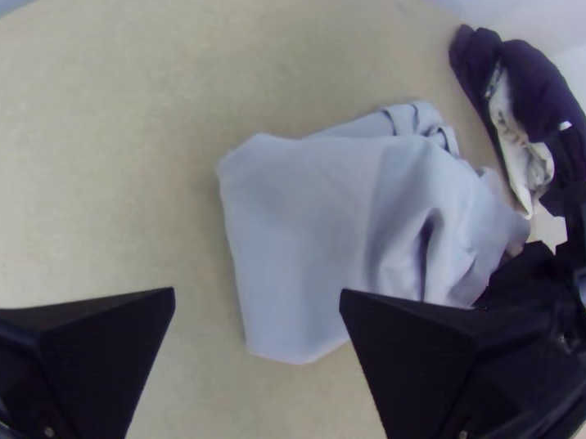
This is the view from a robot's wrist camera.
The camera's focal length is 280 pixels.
<question>Is the spot at pixel (136, 102) less than 14 in away from where the picture was taken? Write 1 for yes and 0 for no.</question>
<answer>1</answer>
<question>What's the range from the camera to the spot at pixel (416, 47), in inches? Just the number.</question>
<answer>12.0</answer>
<question>what is distance of the spot at pixel (36, 77) to the camera
I need it in inches. Just the number.</question>
<answer>5.2</answer>
<question>How long would a straight line from the spot at pixel (349, 42) to the spot at pixel (237, 403) be, in inches? Just the number.</question>
<answer>14.0</answer>
<question>Along the viewing direction, how far away is the spot at pixel (267, 327), in inches? Just the number.</question>
<answer>6.4</answer>
